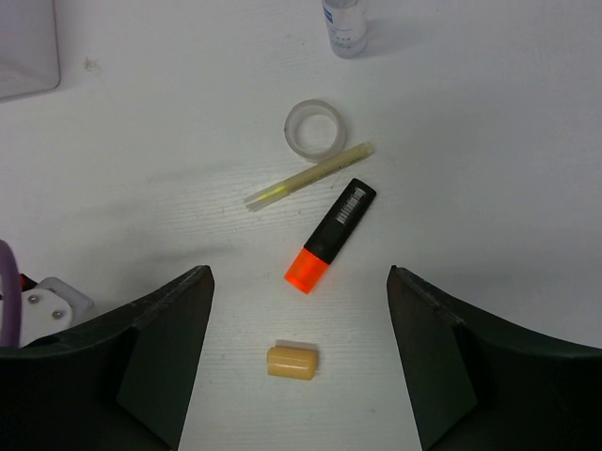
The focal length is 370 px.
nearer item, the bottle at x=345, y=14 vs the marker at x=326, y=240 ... the bottle
